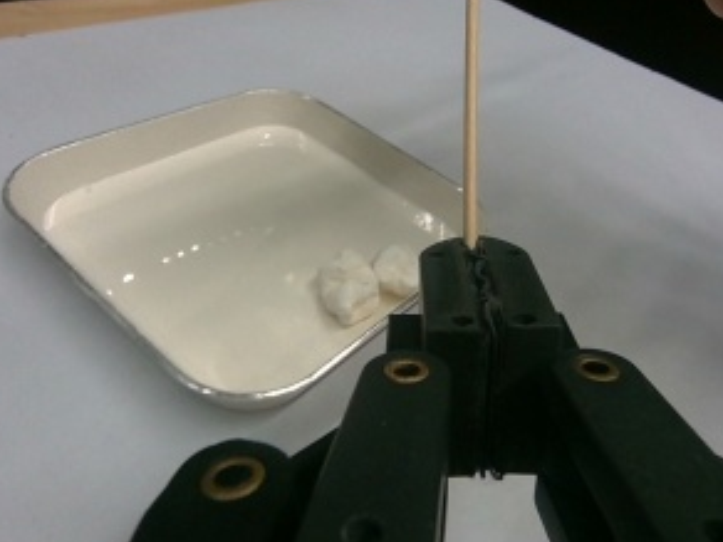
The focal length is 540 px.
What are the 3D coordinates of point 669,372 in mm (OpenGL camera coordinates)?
(128, -42, -210)

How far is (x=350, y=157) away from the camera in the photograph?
27.5cm

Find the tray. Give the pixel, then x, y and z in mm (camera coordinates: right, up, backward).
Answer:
(120, 157), at (-104, 49, -243)

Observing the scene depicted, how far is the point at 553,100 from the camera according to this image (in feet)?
1.245

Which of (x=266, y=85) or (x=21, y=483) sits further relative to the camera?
(x=266, y=85)

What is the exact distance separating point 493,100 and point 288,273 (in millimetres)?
223

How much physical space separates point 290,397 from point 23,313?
0.098m

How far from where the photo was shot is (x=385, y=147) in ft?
0.863

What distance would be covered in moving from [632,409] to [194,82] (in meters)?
0.311

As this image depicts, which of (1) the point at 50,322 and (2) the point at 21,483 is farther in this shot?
(1) the point at 50,322

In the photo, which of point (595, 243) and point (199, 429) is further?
point (595, 243)

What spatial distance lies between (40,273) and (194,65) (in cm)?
17.7

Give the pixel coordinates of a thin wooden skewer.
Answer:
(469,107)

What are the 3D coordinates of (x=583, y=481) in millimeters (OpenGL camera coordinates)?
(27, -26, -64)

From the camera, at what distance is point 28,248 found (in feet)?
0.698

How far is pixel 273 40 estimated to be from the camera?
37.2 centimetres

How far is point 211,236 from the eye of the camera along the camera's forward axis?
0.227m

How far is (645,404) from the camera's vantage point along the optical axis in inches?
2.47

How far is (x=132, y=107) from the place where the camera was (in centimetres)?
28.9
